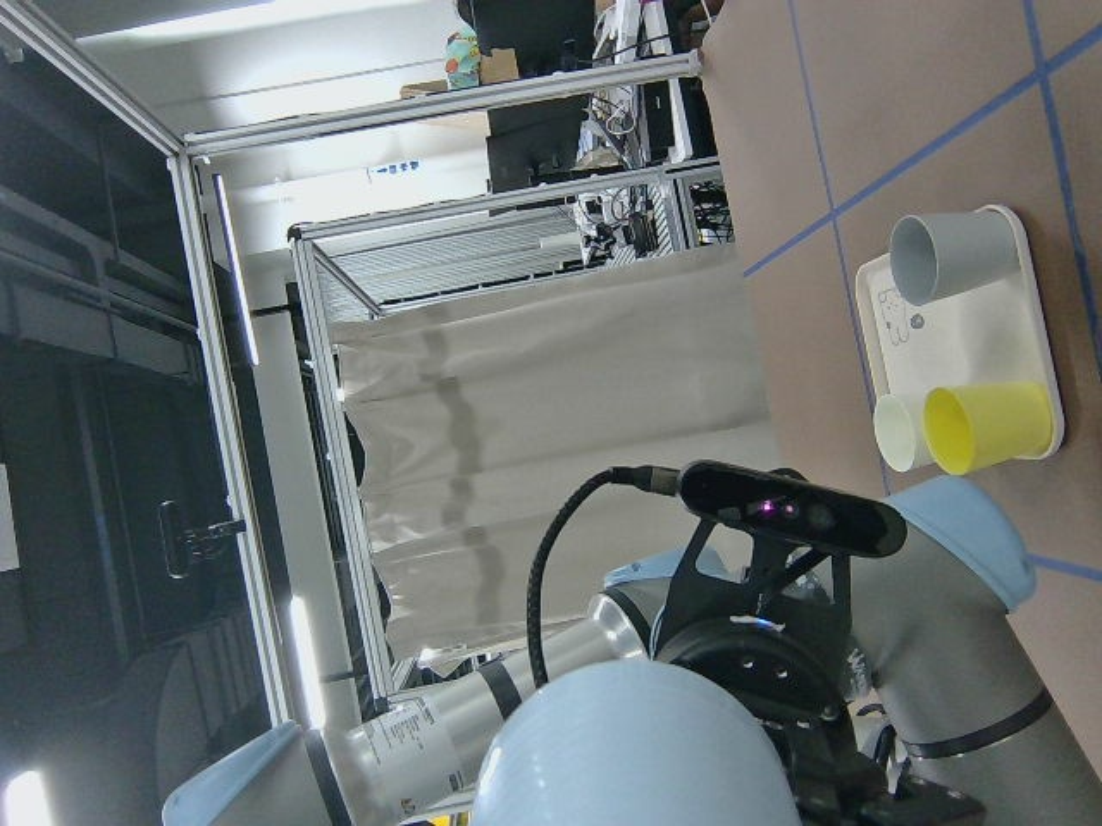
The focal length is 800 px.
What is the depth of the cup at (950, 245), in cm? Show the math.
True span ≈ 6.5 cm
Endpoints: (941, 214), (964, 290)
Apparent span = sqrt((964 - 941)^2 + (290 - 214)^2) = 79 px
Depth = focal length * true span / apparent span = 800 * 6.5 / 79 = 65.8 cm
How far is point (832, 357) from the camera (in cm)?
108.1
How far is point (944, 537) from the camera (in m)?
0.410
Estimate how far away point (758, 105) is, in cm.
117.7
